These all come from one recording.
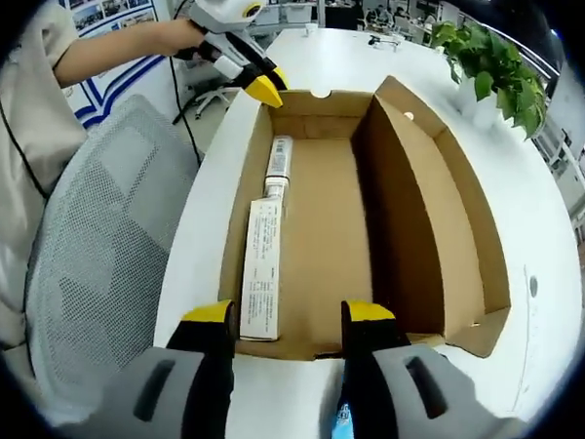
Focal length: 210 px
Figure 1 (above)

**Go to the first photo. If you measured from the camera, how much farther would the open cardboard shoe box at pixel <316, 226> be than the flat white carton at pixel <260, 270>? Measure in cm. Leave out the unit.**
8.5

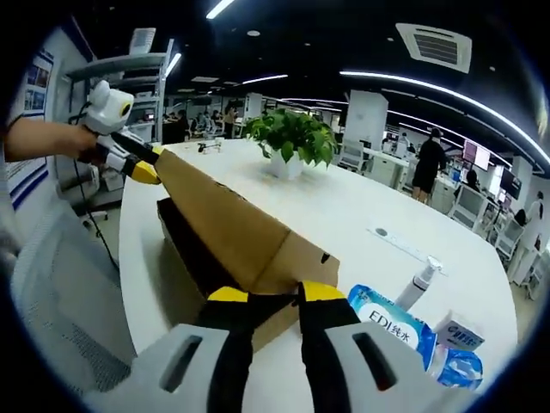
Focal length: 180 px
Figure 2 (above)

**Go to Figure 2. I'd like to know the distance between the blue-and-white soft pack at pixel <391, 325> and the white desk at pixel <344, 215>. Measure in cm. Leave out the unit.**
38.9

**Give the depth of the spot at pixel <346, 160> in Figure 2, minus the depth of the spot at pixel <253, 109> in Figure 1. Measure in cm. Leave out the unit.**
281.8

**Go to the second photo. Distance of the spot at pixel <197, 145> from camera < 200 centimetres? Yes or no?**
yes

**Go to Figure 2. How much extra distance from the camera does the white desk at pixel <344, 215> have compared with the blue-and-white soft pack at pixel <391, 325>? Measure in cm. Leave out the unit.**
36.3

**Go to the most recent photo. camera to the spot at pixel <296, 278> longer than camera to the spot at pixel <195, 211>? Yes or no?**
no

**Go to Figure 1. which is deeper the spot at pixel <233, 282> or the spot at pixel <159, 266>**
spot at pixel <159, 266>

